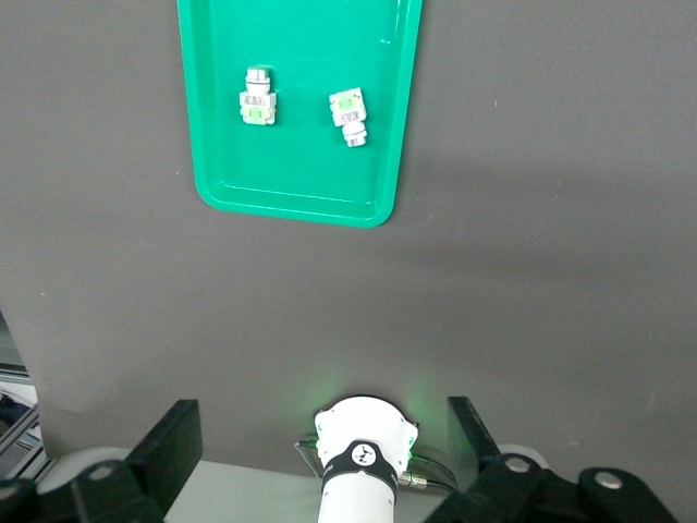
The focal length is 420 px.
Hey, which is nearer the camera, the spot at (14, 269) or the spot at (427, 508)?
Closer: the spot at (14, 269)

Hey, which is nearer the camera, the spot at (337, 95) or the spot at (308, 284)?
Closer: the spot at (337, 95)

Hey, which is nearer the camera, the spot at (28, 56) or the spot at (258, 451)?
Closer: the spot at (28, 56)

Give the 3D distance separating the spot at (308, 284) and the spot at (258, 451). I need it in inches.
My estimate is 17.0 in.

What's the straight distance from the spot at (14, 269) over to the spot at (28, 56), in inches?
Roughly 14.2 in.

How far away from the viewer does the spot at (242, 169) sit, in inches?
Looks like 22.8 in.

